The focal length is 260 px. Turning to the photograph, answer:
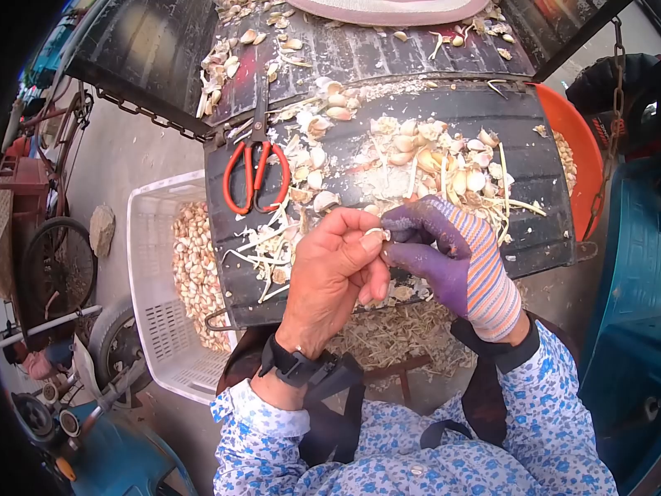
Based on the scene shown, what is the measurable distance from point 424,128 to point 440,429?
409 mm

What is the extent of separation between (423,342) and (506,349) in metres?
0.541

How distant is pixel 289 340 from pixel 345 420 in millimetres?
273

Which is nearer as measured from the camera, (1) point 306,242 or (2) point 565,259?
(1) point 306,242

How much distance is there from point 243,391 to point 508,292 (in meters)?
0.274

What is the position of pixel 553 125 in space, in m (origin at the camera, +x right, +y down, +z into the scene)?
(0.727, -0.431, 0.529)

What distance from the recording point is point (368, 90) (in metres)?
0.293

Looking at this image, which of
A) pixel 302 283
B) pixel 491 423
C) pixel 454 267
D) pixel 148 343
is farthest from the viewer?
pixel 148 343

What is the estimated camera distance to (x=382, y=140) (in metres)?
0.295

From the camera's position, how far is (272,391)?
21.5cm

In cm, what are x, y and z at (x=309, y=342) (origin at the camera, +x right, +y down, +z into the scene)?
(-2.1, 8.5, 21.9)

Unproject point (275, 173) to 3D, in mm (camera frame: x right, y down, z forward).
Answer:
(-76, -99, 327)

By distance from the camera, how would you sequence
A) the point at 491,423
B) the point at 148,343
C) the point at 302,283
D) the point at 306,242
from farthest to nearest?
the point at 148,343, the point at 491,423, the point at 306,242, the point at 302,283

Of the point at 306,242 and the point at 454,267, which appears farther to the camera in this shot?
the point at 306,242

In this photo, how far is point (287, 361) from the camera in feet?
0.704

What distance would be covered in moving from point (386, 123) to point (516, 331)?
0.899ft

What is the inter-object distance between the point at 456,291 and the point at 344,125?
0.812 feet

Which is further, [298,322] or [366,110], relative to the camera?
[366,110]

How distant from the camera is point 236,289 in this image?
34.3cm

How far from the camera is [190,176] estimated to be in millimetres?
453

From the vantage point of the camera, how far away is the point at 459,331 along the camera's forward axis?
0.238 meters

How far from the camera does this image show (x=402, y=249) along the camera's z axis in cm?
20.3

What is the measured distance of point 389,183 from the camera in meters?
0.294
